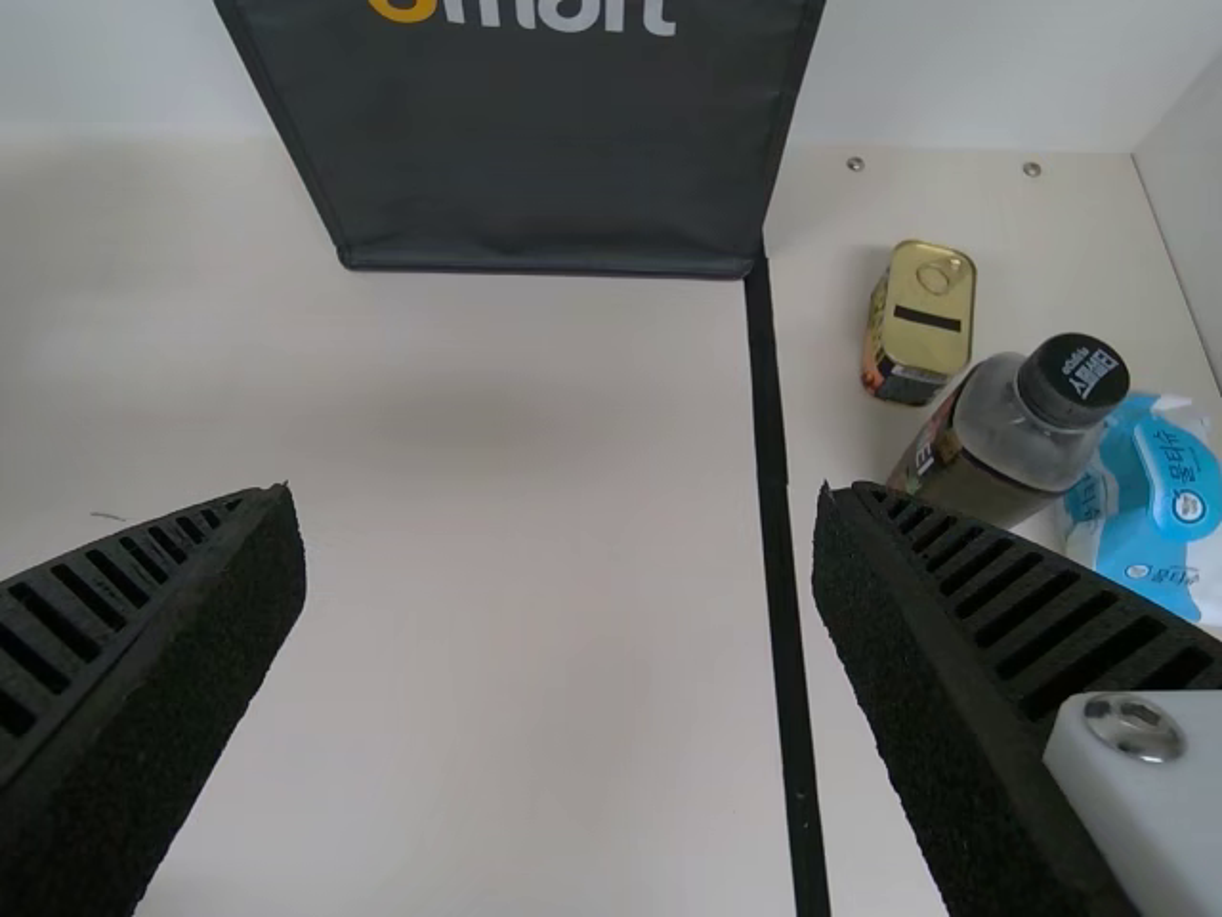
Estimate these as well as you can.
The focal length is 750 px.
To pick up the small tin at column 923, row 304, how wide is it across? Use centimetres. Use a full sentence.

From the image, the width of the small tin at column 923, row 304 is estimated at 6.1cm.

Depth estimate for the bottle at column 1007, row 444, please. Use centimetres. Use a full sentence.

From where the picture was taken, the bottle at column 1007, row 444 is about 34.2cm away.

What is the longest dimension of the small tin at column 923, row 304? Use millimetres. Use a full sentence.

At full length, the small tin at column 923, row 304 measures close to 107mm.

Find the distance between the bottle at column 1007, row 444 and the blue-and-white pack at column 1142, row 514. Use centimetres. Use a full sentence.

The distance of the bottle at column 1007, row 444 from the blue-and-white pack at column 1142, row 514 is about 13.1cm.

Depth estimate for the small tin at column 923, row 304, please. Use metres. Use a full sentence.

The range from the camera to the small tin at column 923, row 304 is 0.474m.

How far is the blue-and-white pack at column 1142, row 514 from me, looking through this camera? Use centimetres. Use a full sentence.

The blue-and-white pack at column 1142, row 514 lies at roughly 40.6cm from the camera.

